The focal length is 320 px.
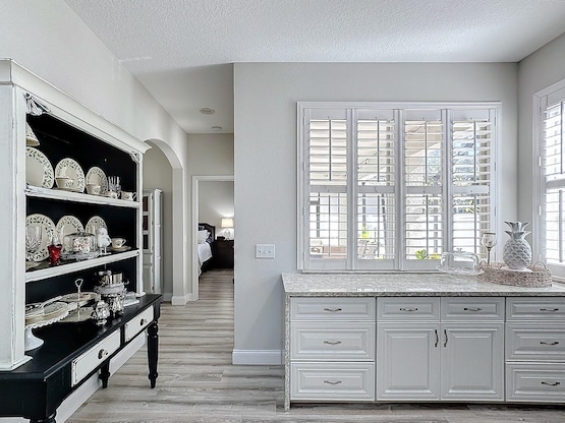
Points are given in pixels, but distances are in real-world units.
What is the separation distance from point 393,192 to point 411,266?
702mm

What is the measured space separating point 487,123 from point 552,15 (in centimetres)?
88

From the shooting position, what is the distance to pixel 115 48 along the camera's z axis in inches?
105

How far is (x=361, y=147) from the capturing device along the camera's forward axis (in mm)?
3014

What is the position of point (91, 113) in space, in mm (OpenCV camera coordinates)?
(-1092, -558, 1808)

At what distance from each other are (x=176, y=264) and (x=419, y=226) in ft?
12.3

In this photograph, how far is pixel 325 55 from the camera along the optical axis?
291 centimetres

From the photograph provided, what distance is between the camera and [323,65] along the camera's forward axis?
3043 millimetres

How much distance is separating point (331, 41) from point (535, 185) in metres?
2.15

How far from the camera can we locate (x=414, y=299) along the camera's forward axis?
2.33 meters

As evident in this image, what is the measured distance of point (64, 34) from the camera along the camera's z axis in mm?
2110

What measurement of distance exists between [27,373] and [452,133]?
11.3ft

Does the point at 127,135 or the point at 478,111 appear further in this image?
the point at 478,111

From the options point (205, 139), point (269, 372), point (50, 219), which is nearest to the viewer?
point (50, 219)

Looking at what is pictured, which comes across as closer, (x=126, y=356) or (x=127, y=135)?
(x=127, y=135)

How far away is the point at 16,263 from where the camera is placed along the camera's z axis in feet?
4.09

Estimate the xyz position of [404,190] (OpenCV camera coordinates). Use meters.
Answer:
(1.11, -0.19, 3.03)

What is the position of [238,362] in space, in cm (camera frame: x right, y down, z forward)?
(-41, 140, 295)

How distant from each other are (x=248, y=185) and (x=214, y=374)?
67.1 inches

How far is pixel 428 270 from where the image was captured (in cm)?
302

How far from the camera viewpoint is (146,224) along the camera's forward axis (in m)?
4.88

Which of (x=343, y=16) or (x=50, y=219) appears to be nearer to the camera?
(x=50, y=219)

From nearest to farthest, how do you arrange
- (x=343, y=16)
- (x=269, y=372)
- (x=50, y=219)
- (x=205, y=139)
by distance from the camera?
1. (x=50, y=219)
2. (x=343, y=16)
3. (x=269, y=372)
4. (x=205, y=139)
